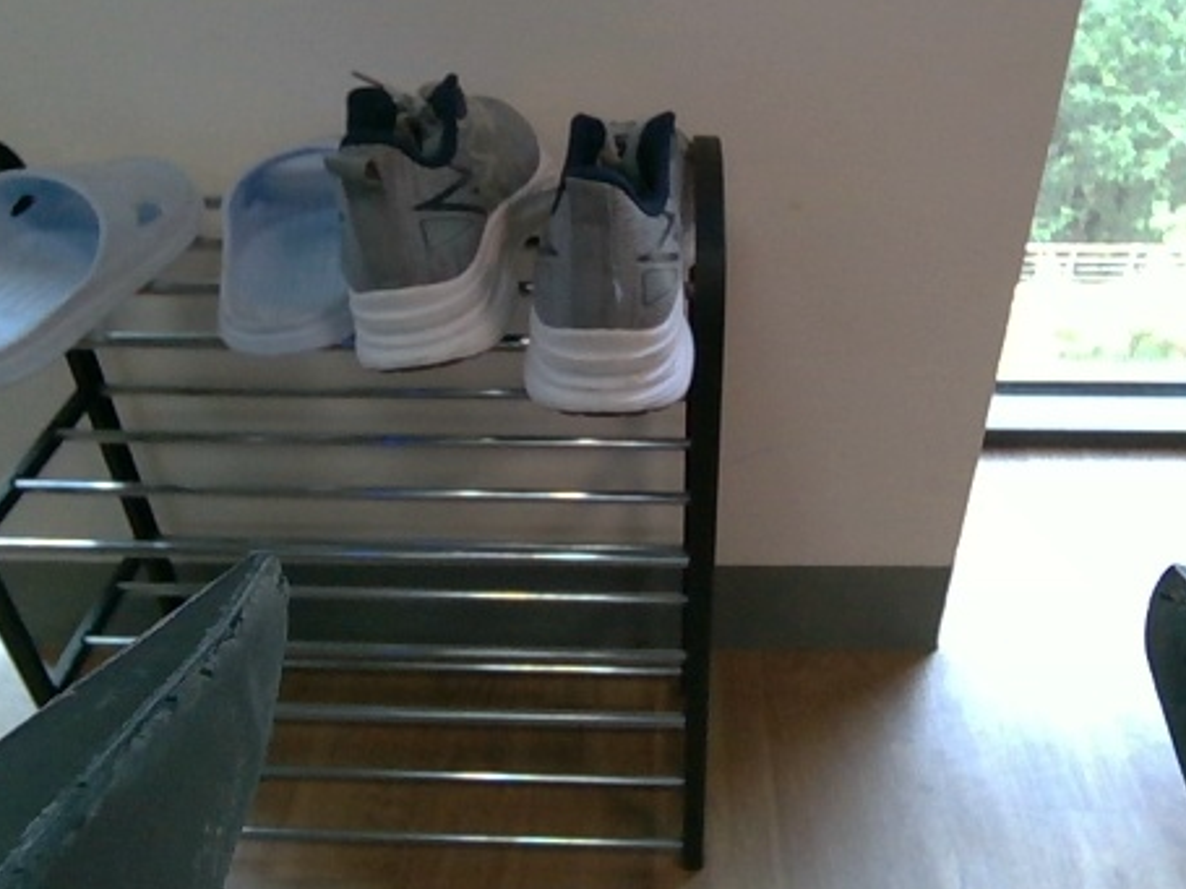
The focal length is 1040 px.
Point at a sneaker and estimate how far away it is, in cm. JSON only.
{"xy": [608, 319], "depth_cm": 48.5}
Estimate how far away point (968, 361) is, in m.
0.741
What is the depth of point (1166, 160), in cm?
111.5
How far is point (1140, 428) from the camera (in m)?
1.287
